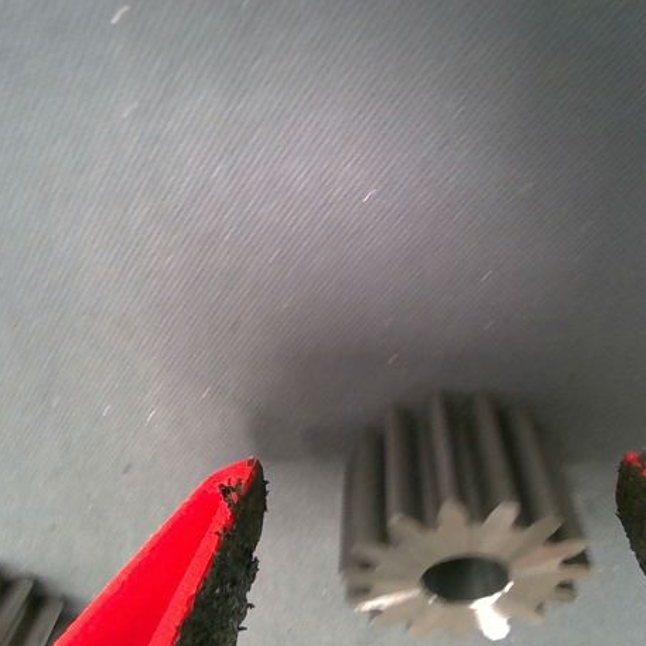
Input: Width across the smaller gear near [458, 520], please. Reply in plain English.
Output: To grasp the smaller gear near [458, 520], the gripper must open about 3.9 cm.
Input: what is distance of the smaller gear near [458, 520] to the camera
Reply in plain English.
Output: The smaller gear near [458, 520] sits 8.1 cm from the camera.
